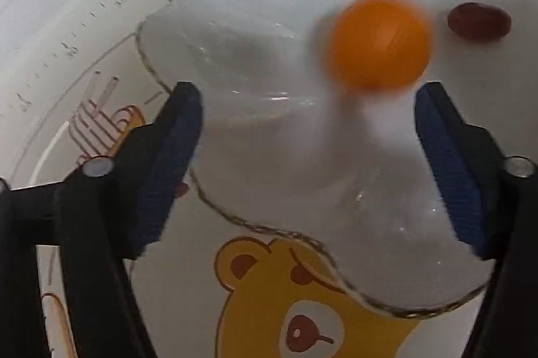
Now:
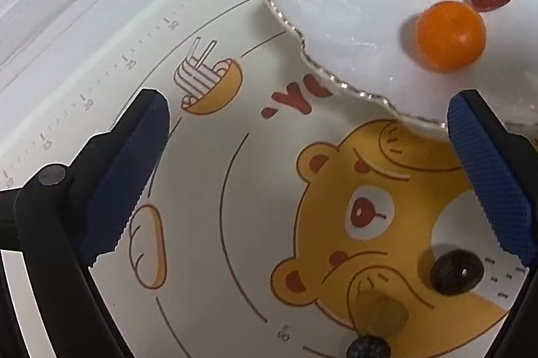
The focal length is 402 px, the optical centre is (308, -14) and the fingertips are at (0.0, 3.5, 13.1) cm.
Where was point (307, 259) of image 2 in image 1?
out of view
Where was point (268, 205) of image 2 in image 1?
[182, 314]
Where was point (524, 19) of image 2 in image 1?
[534, 43]
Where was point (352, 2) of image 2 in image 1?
[289, 24]
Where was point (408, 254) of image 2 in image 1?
out of view
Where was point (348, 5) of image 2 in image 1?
[283, 29]
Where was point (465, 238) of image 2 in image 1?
out of view
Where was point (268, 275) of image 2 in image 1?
out of view
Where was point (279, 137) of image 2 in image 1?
[192, 228]
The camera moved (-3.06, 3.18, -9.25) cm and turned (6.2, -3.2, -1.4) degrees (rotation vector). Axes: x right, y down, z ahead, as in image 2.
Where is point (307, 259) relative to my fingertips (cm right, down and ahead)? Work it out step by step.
Match in image 1: out of view, so can't triangulate
Depth by eye ≈ 18.1 cm
Right of the camera ≈ 0.0 cm
Down from the camera ≈ 14.8 cm
Offset = (right, down, depth) − fingertips = (0.0, 14.8, 18.1) − (0.0, 3.5, 13.1) = (0.0, 11.3, 5.0) cm
Between the fingers? no
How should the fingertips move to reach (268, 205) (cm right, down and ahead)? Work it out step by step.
Match in image 1: (182, 314)
Lens distortion: too large to triangulate
Depth by eye ≈ 20.7 cm
Right of the camera ≈ -2.3 cm
Down from the camera ≈ 12.7 cm
Offset = (right, down, depth) − fingertips = (-2.3, 12.7, 20.7) − (0.0, 3.5, 13.1) = (-2.3, 9.2, 7.6) cm
Between the fingers? no
